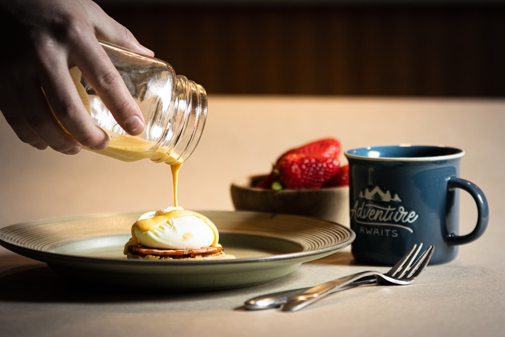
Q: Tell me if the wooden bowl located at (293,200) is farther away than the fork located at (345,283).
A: yes
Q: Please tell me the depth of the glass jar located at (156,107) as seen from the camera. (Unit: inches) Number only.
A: 30.0
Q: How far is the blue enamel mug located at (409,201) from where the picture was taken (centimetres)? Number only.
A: 77.0
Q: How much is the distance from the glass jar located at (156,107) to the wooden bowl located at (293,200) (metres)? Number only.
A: 0.159
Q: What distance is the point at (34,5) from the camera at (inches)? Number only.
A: 27.2
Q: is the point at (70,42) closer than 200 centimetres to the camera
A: yes
